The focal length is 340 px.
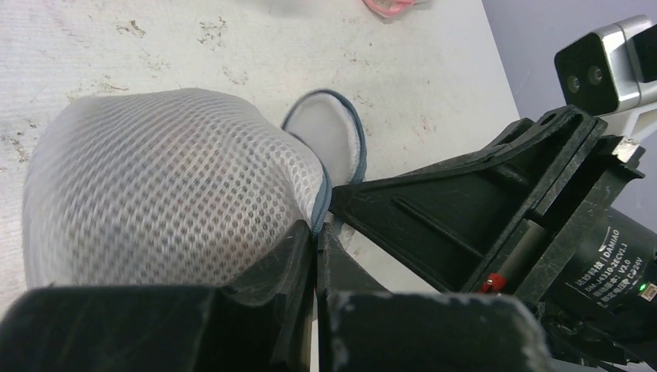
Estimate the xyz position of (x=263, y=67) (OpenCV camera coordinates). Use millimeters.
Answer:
(-65, -126, 343)

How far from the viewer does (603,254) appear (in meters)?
0.145

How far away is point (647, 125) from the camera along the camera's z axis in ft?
0.530

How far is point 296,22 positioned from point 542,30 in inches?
18.62

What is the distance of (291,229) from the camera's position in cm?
12.9

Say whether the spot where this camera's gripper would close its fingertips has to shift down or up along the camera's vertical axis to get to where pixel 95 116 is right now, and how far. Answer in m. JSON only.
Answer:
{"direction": "up", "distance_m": 0.048}

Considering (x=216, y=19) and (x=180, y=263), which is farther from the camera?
(x=216, y=19)

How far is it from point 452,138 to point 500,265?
37.0 centimetres

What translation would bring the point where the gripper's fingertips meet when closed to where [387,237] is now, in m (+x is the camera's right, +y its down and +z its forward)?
(0.036, 0.007, 0.018)

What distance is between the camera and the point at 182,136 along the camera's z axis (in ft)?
0.441

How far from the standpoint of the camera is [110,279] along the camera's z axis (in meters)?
0.119

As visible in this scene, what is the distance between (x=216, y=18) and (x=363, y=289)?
33.5cm

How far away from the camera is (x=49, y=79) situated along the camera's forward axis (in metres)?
0.247

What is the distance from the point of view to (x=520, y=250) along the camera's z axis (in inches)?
5.79

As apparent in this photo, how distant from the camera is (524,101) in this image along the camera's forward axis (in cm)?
62.8

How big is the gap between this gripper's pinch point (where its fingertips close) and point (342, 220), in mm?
29

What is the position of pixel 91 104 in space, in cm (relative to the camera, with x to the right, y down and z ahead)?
(-10.4, -3.8, 14.7)

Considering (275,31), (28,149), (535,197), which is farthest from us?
(275,31)

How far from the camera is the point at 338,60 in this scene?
39.8 centimetres

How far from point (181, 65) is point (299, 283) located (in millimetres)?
280

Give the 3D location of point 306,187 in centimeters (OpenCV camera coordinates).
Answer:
(-0.8, -0.1, 13.5)

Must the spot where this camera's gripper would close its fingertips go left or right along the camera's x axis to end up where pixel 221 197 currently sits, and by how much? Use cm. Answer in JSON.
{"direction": "left", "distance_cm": 3.5}

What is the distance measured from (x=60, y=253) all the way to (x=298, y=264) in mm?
88

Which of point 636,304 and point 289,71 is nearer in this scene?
point 636,304

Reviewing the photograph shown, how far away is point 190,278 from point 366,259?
10.44 inches

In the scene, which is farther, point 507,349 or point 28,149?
point 28,149

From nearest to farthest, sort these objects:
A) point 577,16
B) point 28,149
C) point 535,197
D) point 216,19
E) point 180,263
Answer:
point 180,263 → point 535,197 → point 28,149 → point 216,19 → point 577,16
